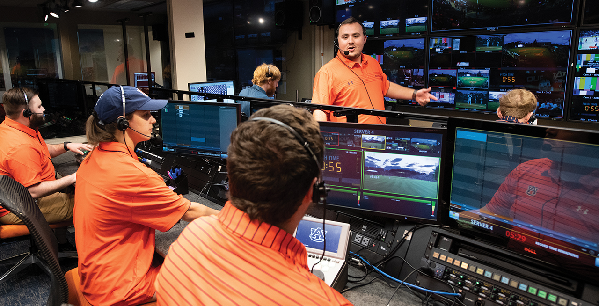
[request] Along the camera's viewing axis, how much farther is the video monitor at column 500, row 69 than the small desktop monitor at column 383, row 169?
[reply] Roughly 1.99 meters.
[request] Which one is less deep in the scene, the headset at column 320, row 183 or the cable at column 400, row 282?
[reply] The headset.
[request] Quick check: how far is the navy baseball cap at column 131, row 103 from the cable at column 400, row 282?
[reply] Roughly 1.14 meters.
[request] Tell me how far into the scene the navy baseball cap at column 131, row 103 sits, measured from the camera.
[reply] Roughly 1.71 meters.
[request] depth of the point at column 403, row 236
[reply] Roughly 1.48 meters.
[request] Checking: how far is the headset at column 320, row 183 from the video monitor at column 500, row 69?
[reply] Roughly 2.96 meters.
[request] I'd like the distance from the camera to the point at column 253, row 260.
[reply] Roughly 0.89 meters.
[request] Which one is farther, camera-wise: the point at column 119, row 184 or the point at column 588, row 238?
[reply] The point at column 119, row 184.
